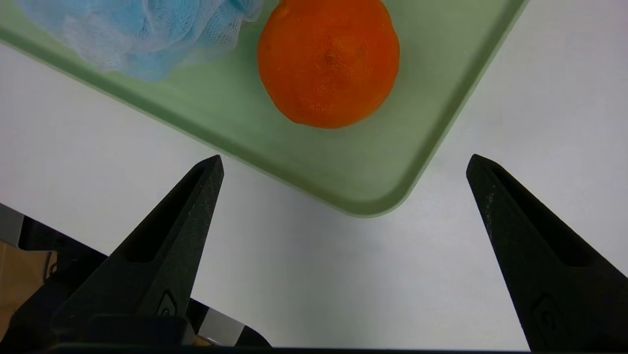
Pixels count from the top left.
* **measured depth of the orange fruit @ (328, 61):** 139 mm
* **farther from camera (the spot at (44, 231) vs the spot at (130, 301)):** The spot at (44, 231)
* **the spot at (211, 270) camera distance:** 266 mm
* **straight-line distance the orange fruit @ (328, 61) to the spot at (130, 301):** 116 mm
* **measured depth of the spot at (376, 321):** 261 mm
* **the spot at (34, 228) camera distance:** 286 mm
